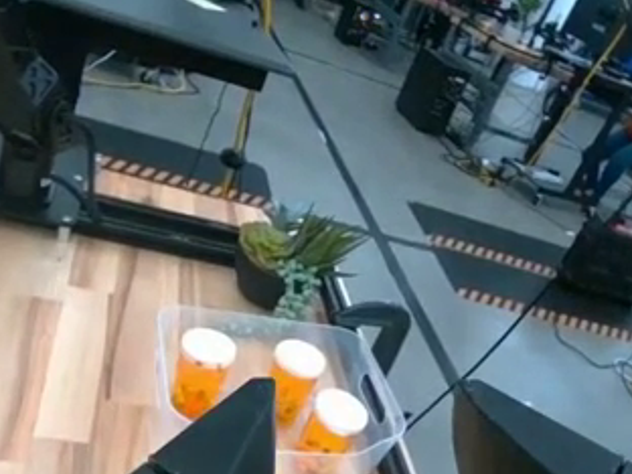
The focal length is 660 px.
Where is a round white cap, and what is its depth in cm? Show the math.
Location: (300, 357)
Edges: (282, 341), (316, 375)
Apparent size = √((316 − 282)² + (375 − 341)²) = 48 px
Physical size ≈ 4.4 cm
Distance from the camera = focal length × physical size ÷ apparent size = 660 × 4.4 ÷ 48 = 60.5 cm
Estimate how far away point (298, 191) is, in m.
3.41
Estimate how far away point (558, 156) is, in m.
5.17
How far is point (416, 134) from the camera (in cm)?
509.2
